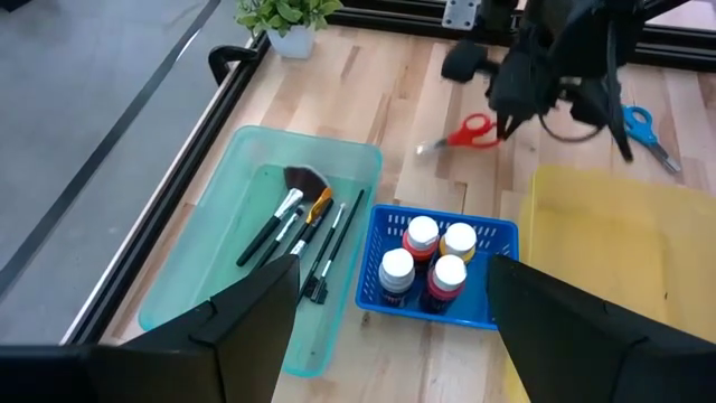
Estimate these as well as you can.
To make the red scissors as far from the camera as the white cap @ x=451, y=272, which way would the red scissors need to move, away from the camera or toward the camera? Toward the camera
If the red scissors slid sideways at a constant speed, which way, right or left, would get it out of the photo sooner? Right
